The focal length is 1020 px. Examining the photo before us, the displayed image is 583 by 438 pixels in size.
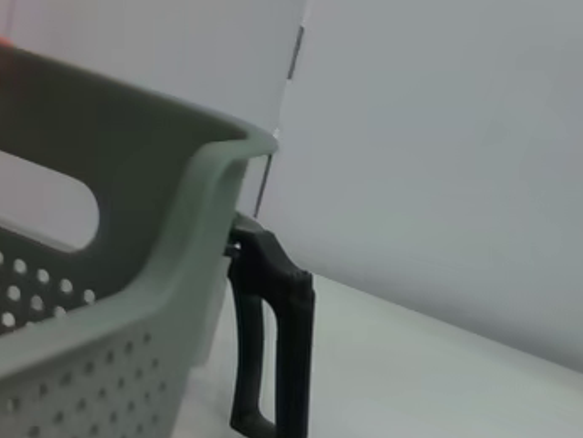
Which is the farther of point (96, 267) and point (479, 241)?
point (479, 241)

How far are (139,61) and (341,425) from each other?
0.945 ft

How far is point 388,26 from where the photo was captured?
2.971ft

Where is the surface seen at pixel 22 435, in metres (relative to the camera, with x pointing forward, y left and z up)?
(0.223, 0.057, -0.047)

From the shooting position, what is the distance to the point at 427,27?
0.893m

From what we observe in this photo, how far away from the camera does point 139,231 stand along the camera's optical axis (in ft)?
1.157

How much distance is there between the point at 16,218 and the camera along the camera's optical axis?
64.0cm

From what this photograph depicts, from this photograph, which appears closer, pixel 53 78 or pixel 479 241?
pixel 53 78

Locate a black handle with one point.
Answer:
[272, 363]

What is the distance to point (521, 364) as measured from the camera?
824 mm

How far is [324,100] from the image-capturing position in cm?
93.3

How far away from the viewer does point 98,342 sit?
0.232 metres

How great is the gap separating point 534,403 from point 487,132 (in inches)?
10.07

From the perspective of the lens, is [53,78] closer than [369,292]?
Yes

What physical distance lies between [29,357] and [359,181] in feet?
2.418

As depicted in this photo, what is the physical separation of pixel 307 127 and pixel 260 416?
452mm

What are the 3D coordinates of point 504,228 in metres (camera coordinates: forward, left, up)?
(0.886, -0.186, -0.008)

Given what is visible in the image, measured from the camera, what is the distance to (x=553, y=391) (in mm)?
776
